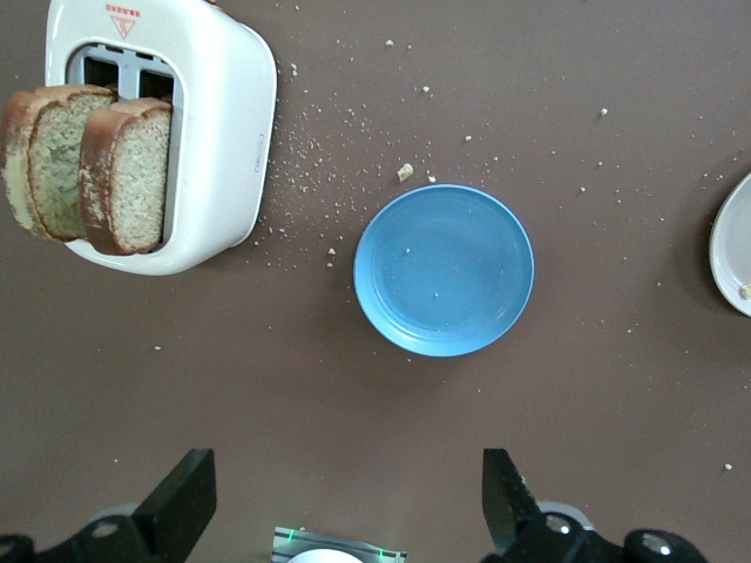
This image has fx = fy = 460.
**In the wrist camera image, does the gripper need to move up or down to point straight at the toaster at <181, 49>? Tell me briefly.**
Up, in the camera frame.

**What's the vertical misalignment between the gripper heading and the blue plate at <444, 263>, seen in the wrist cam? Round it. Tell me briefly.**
Shift 6cm up to line up.

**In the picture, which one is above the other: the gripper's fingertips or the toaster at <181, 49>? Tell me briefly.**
In the picture, the toaster at <181, 49> is above the gripper's fingertips.

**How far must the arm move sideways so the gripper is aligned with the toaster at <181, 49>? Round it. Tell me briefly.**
It's 13cm left.

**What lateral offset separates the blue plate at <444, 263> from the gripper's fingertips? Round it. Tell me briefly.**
8cm right.

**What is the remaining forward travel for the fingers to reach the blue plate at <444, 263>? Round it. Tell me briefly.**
Estimated 36cm.

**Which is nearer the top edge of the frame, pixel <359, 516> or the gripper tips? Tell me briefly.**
The gripper tips are closer to the top edge than pixel <359, 516>.

